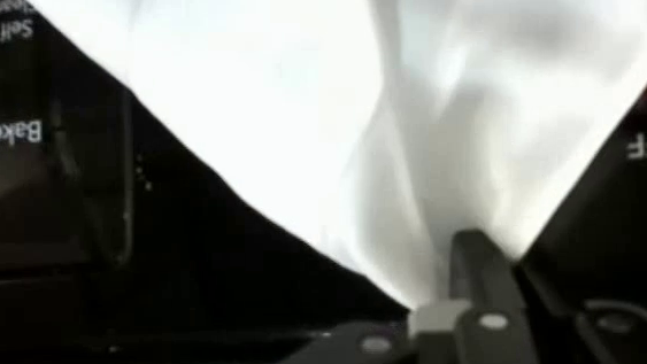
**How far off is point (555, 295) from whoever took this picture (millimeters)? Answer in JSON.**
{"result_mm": 150}

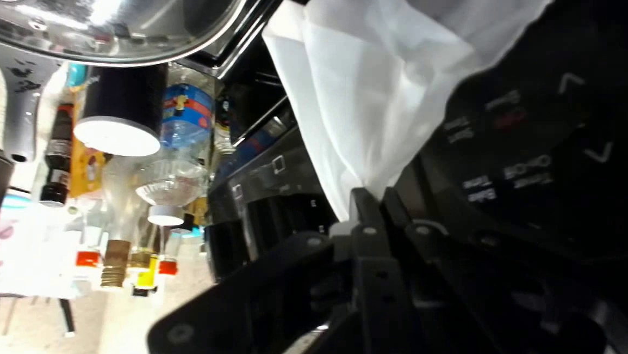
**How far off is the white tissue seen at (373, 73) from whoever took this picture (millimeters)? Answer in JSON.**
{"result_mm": 172}

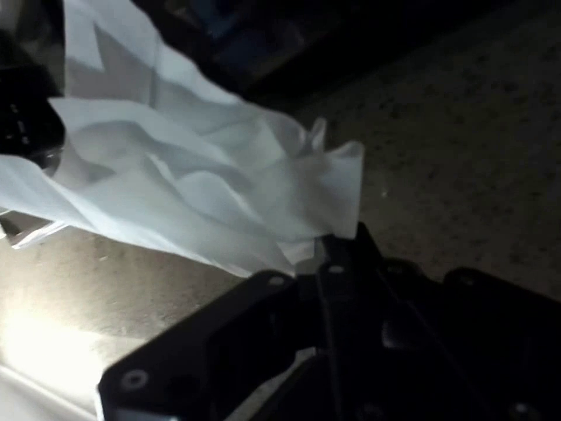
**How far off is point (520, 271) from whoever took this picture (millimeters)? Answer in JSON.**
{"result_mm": 178}

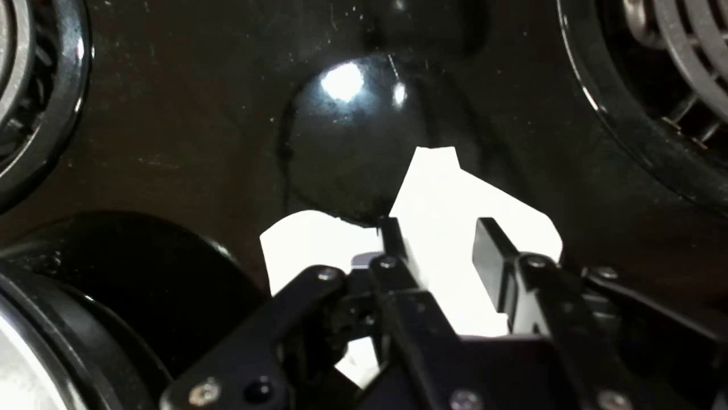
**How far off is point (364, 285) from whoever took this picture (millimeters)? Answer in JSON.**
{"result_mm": 125}

